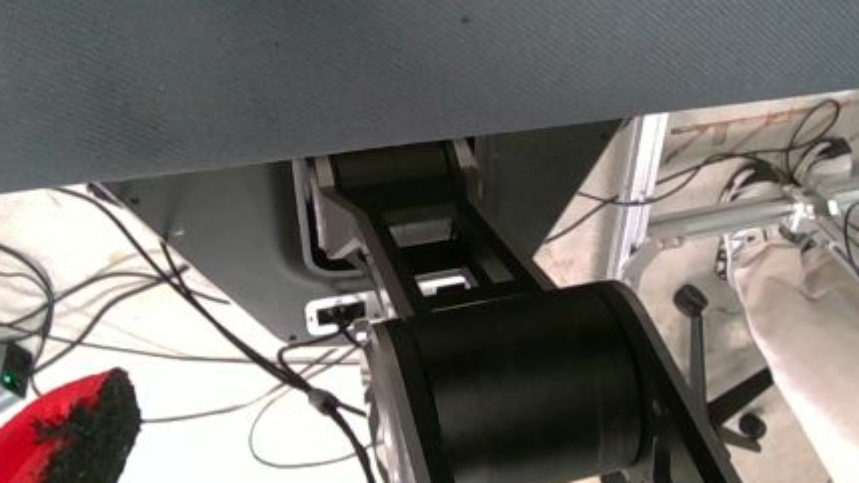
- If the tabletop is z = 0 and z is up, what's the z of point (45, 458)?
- 81 millimetres
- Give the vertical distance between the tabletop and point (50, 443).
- 79 millimetres
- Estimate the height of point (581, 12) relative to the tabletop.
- 0 millimetres
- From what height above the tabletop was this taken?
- 138 millimetres
